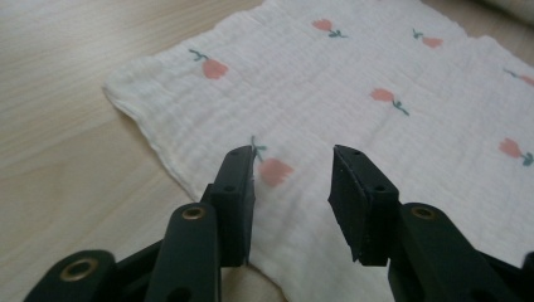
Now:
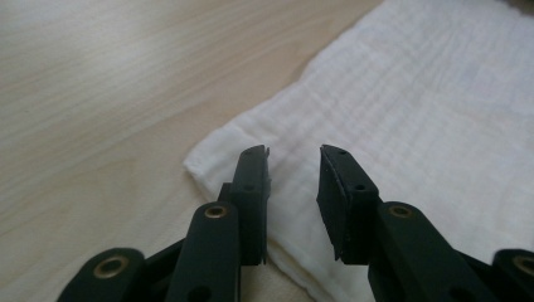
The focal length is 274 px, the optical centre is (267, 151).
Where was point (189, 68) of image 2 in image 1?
[133, 74]
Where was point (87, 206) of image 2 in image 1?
[6, 212]
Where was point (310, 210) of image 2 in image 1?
hidden
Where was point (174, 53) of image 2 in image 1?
[119, 58]
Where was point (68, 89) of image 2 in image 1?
[1, 92]
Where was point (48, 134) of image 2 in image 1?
out of view
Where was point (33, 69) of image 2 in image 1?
out of view
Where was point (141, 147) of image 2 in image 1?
[73, 153]
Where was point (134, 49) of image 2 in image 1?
[78, 53]
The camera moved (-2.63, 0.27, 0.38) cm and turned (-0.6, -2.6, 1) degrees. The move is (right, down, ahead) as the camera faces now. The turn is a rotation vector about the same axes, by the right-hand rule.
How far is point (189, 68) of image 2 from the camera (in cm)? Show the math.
In image 1: (133, 74)
Lens distortion: small
With the camera's turn undone = (133, 74) rotated by (0.6, 2.6, -1) degrees = (146, 75)
Parallax in x = 146 - 189 = -43 px
Pixels from centre = 146 - 267 = -121 px
Depth = (focal length * move right - pixels from centre * move ahead) / parallax = (274 * (-2.63) - (-121) * 0.38) / (-43) = (-720.62 - (-45.98)) / (-43) = -674.64 / (-43) = 15.7 cm
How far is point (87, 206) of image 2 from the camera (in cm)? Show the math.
In image 1: (6, 212)
Lens distortion: small
With the camera's turn undone = (6, 212) rotated by (0.6, 2.6, -1) degrees = (30, 211)
Parallax in x = 30 - 87 = -57 px
Pixels from centre = 30 - 267 = -237 px
Depth = (focal length * move right - pixels from centre * move ahead) / parallax = (274 * (-2.63) - (-237) * 0.38) / (-57) = (-720.62 - (-90.06)) / (-57) = -630.56 / (-57) = 11.1 cm
